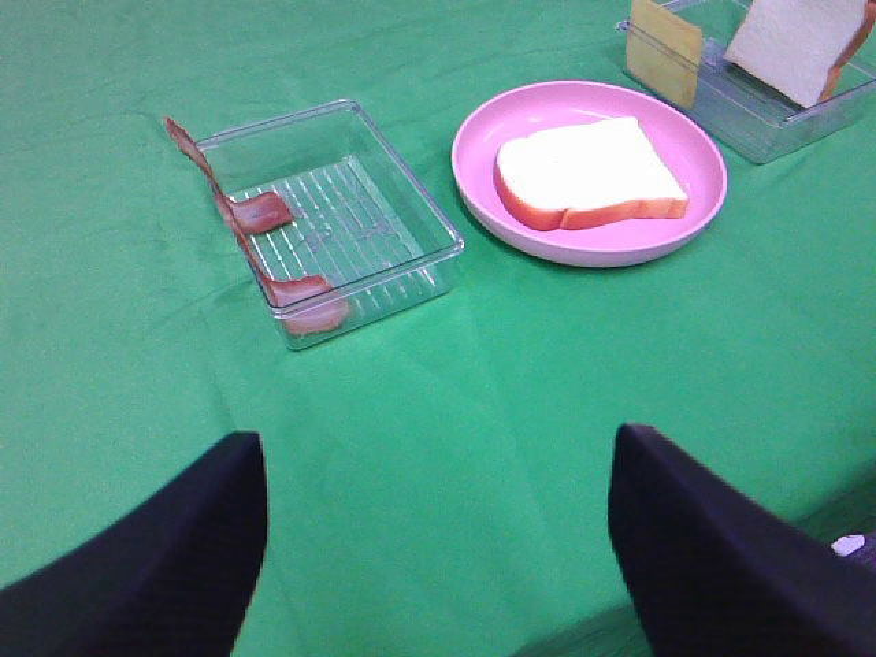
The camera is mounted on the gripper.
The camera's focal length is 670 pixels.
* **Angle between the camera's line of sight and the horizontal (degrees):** 52
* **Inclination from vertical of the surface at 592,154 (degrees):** 89
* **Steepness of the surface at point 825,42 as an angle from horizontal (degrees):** 80
